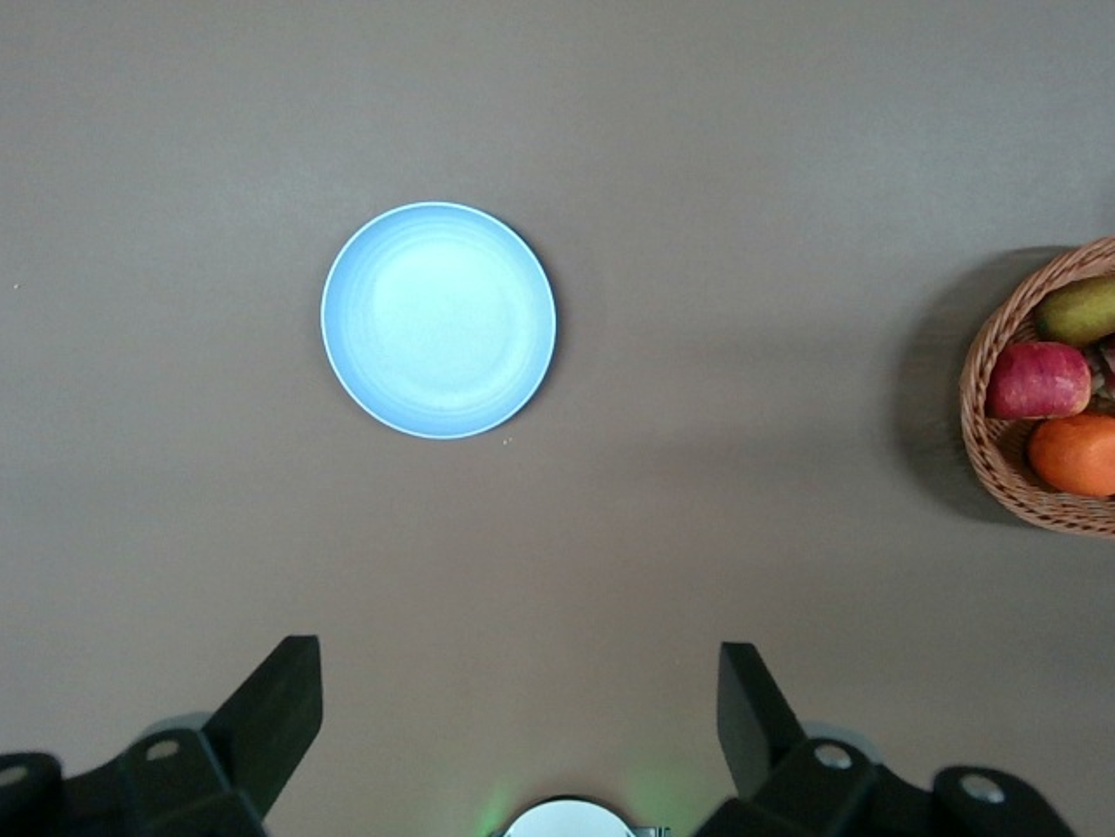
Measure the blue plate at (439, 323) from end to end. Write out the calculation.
Physical span ≈ 20.0 cm
Edges: (439, 203), (439, 440)
Span in the image = 440 - 203 = 237 px
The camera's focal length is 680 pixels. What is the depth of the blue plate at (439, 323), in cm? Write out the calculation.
Distance from the camera = focal length × physical span / span in the image = 680 × 20.0 / 237 = 57.4 cm
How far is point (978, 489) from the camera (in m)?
0.620
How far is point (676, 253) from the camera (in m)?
0.577
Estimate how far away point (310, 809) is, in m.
0.712
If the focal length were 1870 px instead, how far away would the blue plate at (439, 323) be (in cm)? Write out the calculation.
Distance from the camera = focal length × physical span / span in the image = 1870 × 20.0 / 237 = 157.8 cm
